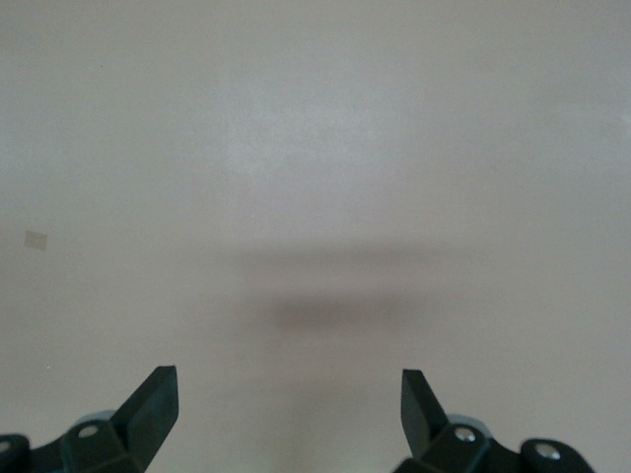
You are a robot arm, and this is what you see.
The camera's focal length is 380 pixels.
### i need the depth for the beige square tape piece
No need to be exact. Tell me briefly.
Maybe 540 mm.

